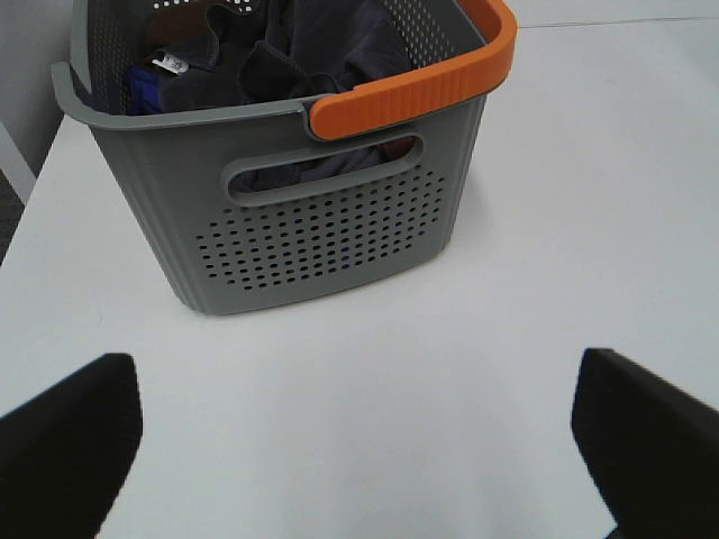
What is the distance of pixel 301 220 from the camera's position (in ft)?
1.157

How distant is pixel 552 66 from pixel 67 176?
534 millimetres

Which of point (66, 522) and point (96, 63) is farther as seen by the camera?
point (96, 63)

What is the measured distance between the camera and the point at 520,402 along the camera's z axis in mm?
378

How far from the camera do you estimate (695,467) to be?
8.3 centimetres

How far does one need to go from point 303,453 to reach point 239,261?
5.15 inches

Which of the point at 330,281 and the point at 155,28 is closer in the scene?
the point at 330,281

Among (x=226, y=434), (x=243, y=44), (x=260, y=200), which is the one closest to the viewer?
(x=260, y=200)

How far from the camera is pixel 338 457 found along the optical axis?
0.355 m

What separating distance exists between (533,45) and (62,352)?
0.602 meters

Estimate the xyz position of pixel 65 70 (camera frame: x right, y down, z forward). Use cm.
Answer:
(-15.5, -9.3, 29.7)

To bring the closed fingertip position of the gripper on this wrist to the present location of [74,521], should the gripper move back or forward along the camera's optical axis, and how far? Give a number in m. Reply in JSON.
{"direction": "back", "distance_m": 0.026}

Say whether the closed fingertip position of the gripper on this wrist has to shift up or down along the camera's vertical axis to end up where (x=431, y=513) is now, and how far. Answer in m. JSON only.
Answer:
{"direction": "down", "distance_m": 0.128}

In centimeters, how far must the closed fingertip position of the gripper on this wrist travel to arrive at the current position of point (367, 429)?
26.1

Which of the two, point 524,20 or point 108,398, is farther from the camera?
point 524,20

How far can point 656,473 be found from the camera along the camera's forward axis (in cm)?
9.4

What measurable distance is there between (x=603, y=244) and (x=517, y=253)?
0.244ft

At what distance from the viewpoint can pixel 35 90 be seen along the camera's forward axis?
582 mm

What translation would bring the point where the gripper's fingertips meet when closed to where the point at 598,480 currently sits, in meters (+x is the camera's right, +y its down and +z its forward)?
(0.049, 0.016, -0.008)

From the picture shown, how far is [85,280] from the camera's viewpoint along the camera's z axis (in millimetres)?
450

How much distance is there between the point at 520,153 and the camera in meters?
0.548

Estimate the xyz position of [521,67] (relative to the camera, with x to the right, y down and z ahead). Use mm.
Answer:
(191, -206, 648)

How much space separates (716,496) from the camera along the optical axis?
0.080m

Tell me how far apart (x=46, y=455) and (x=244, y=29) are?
515mm

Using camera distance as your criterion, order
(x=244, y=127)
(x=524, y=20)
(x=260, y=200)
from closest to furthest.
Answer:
(x=244, y=127) < (x=260, y=200) < (x=524, y=20)

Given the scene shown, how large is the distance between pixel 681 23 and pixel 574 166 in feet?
1.123

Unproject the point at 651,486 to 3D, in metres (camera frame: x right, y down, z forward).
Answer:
(0.050, 0.041, 0.095)
